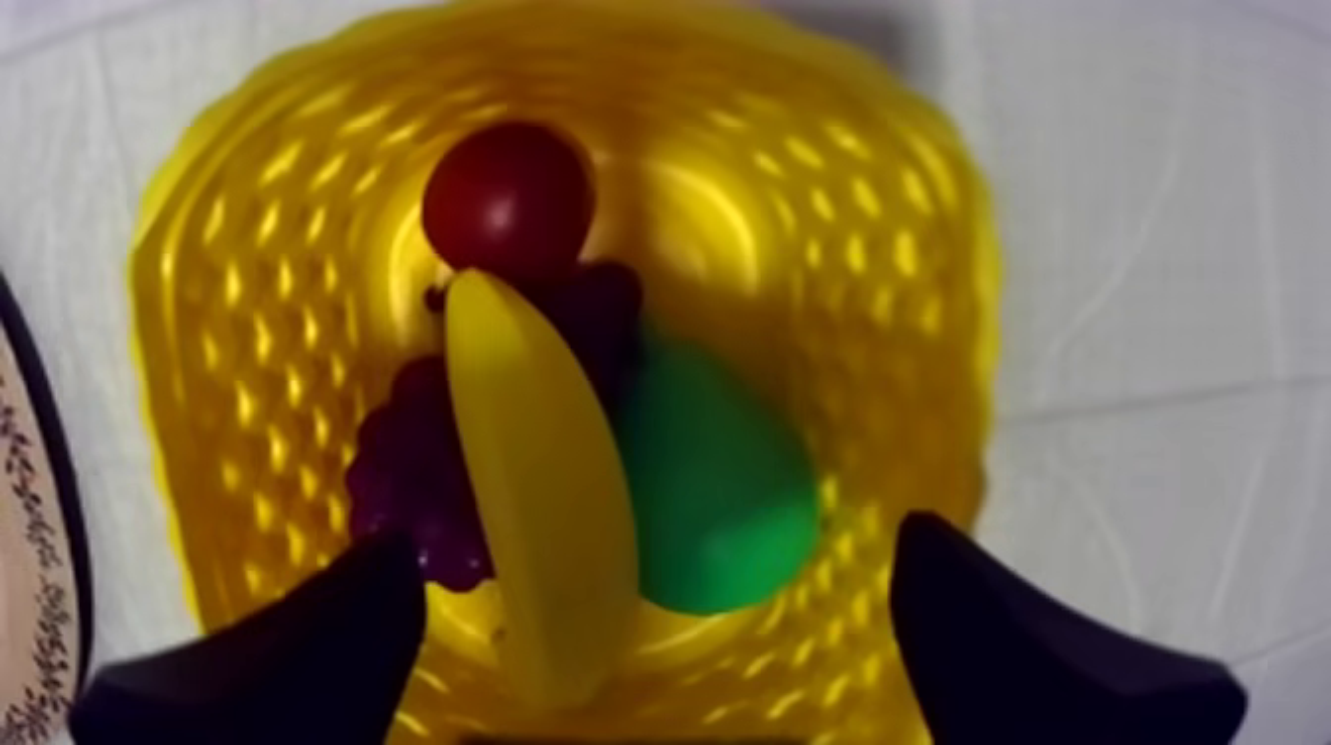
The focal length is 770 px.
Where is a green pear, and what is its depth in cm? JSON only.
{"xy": [723, 486], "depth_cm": 20.8}
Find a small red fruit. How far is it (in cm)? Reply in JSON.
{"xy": [508, 195], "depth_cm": 19.6}
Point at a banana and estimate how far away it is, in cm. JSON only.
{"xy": [537, 518], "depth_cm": 16.6}
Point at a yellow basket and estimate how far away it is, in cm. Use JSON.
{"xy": [258, 238], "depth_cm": 16.4}
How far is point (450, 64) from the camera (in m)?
0.152
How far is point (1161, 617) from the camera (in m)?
0.306
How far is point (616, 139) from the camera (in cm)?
22.7
